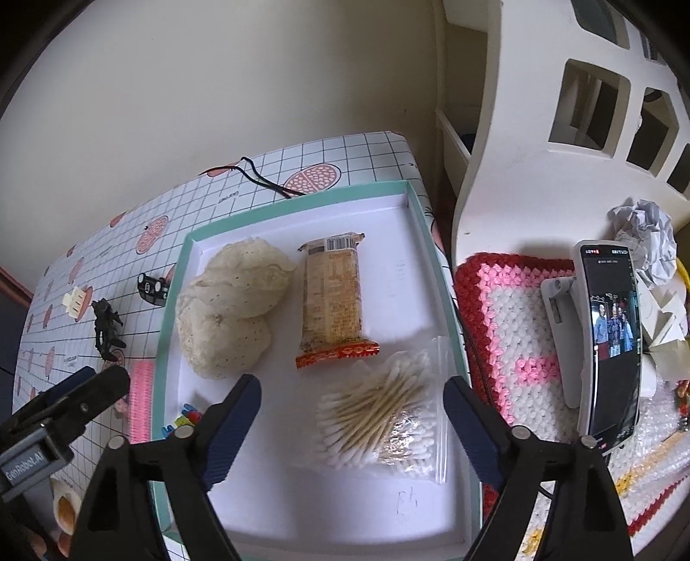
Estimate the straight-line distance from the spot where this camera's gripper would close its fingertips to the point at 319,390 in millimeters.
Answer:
57

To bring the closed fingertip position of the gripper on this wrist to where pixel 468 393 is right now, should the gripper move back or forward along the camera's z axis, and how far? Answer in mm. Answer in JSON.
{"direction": "back", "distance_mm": 41}

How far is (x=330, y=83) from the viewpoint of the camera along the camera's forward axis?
11.76 inches

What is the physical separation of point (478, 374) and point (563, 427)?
9.4 cm

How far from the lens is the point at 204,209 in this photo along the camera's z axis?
303 mm

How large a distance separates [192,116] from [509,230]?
0.49 m

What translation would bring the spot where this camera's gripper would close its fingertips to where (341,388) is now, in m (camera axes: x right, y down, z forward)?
(-0.006, 0.013, 0.022)

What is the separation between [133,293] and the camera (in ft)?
0.86

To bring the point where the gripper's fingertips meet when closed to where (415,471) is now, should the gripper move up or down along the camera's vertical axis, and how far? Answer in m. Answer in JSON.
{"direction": "down", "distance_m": 0.065}

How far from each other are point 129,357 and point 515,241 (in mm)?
411

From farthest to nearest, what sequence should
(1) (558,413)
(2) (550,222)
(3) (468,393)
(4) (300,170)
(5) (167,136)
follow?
(5) (167,136), (4) (300,170), (2) (550,222), (1) (558,413), (3) (468,393)

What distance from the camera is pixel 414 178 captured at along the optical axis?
26.2 centimetres

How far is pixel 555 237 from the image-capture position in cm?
18.6

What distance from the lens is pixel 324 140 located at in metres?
0.32

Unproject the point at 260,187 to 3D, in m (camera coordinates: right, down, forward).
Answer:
(-0.113, -0.149, 0.299)

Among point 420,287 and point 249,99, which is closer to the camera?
point 420,287

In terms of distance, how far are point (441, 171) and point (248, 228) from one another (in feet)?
1.18

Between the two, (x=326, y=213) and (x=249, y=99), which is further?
(x=249, y=99)

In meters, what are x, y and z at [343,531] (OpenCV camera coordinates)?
(-0.005, 0.152, 0.131)

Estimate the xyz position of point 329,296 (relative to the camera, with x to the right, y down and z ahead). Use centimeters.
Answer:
(-1.4, -0.6, 18.0)

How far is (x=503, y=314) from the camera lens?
7.46 inches

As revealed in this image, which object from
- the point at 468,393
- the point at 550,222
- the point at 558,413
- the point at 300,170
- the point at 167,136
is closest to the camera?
the point at 468,393

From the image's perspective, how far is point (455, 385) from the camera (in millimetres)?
96

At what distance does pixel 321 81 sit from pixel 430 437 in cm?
45.4

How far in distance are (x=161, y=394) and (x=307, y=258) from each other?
0.557 ft

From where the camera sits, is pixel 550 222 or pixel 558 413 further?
pixel 550 222

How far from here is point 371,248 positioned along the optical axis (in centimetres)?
22.0
